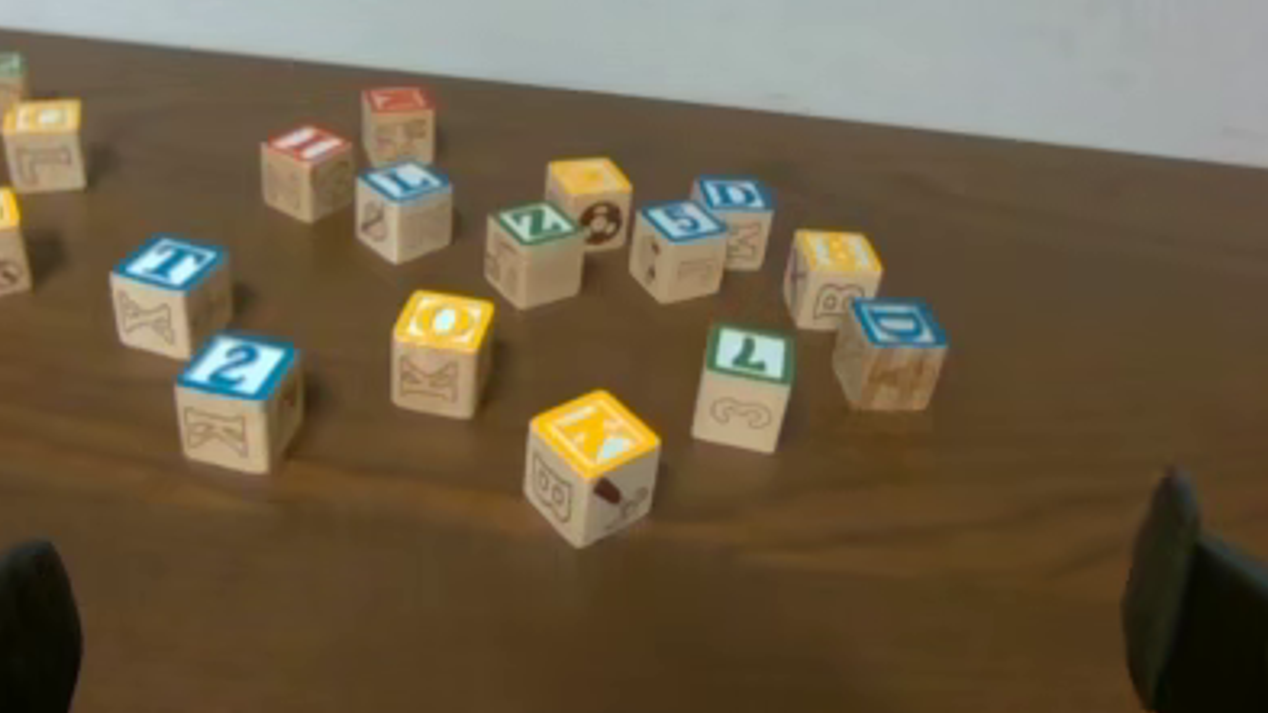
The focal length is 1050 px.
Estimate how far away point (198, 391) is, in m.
0.316
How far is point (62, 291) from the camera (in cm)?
40.1
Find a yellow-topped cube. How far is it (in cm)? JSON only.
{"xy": [592, 450], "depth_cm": 31.0}
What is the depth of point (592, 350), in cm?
40.3
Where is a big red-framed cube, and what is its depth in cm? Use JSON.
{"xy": [304, 159], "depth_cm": 44.7}
